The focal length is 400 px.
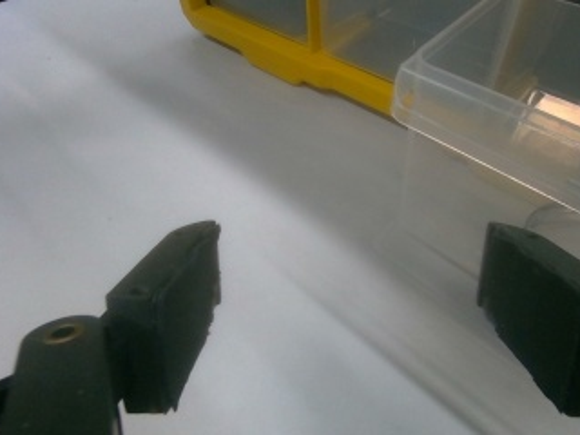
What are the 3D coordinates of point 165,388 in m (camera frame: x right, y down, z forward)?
(-0.021, 0.029, 0.068)

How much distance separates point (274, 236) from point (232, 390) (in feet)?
0.251

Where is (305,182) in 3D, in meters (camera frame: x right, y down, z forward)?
(0.009, -0.020, 0.226)

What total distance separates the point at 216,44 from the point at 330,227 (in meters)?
0.209

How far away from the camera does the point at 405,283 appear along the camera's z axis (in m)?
0.181

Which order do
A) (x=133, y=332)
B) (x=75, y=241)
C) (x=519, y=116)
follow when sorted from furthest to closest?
1. (x=75, y=241)
2. (x=519, y=116)
3. (x=133, y=332)

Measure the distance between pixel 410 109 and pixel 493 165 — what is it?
0.090 feet

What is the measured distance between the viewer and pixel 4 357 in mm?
179

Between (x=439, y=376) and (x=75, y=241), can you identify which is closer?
(x=439, y=376)

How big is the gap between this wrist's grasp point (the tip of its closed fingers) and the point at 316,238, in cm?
9.0

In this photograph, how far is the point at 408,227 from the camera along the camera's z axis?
19.9cm

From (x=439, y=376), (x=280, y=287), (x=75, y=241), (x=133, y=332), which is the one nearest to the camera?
(x=133, y=332)

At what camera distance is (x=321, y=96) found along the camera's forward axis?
0.273m

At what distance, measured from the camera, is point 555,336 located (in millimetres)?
70

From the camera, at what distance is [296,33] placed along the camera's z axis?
26.7 cm

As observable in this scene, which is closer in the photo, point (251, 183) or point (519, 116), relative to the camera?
point (519, 116)

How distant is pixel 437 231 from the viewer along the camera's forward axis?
0.581 ft

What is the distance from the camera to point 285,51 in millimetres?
268

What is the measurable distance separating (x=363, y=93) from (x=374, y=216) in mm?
86

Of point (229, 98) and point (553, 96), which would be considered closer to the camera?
point (553, 96)

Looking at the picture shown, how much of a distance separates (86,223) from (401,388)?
0.598 feet

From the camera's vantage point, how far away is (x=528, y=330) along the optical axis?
7.8cm

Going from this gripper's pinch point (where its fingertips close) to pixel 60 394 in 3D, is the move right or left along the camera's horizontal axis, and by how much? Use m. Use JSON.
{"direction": "left", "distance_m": 0.045}

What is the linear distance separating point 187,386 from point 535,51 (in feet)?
0.676

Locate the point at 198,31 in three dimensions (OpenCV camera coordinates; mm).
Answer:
(-78, -160, 344)

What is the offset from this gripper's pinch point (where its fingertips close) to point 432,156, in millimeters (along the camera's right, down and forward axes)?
(36, -29, 29)

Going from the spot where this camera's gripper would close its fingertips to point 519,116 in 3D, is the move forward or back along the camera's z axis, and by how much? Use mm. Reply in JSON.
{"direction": "back", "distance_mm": 20}
